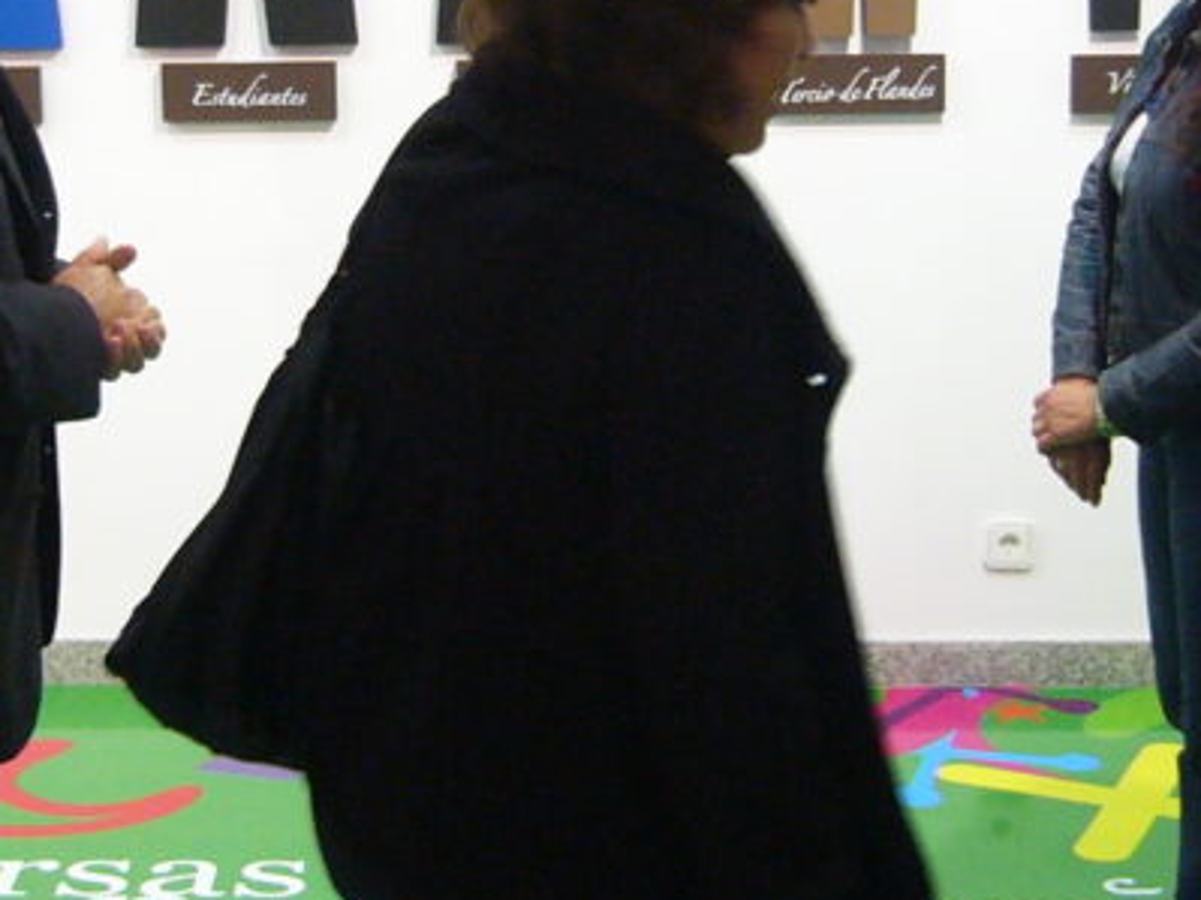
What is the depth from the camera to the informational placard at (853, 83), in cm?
498.4
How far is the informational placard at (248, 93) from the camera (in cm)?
503.4
